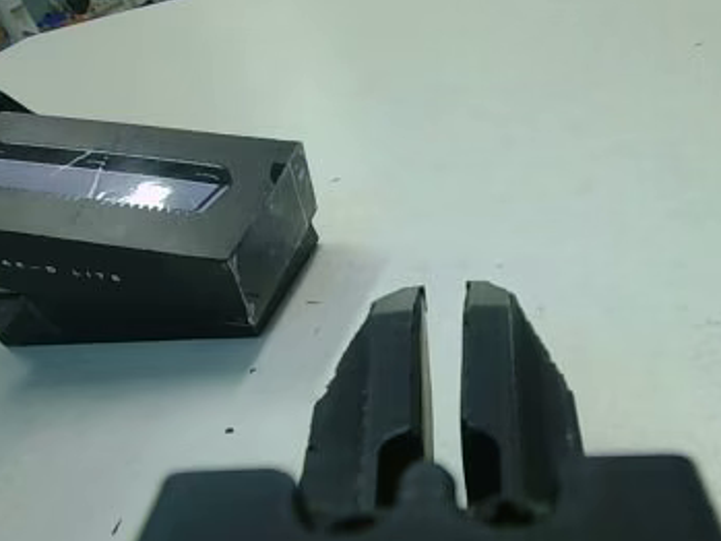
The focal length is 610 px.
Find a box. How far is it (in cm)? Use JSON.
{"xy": [108, 230], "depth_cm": 16.9}
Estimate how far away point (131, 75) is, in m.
0.49
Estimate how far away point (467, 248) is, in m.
0.18
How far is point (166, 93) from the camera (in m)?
0.42
